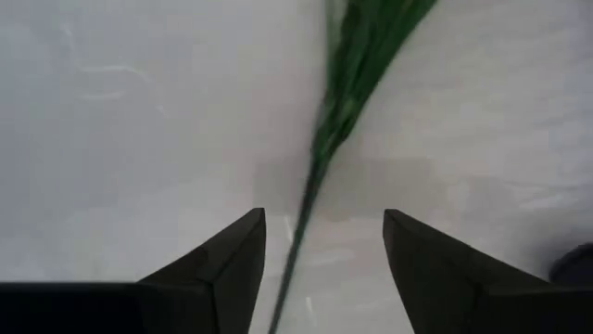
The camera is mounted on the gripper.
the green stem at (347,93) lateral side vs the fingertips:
right
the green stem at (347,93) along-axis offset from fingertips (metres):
0.073
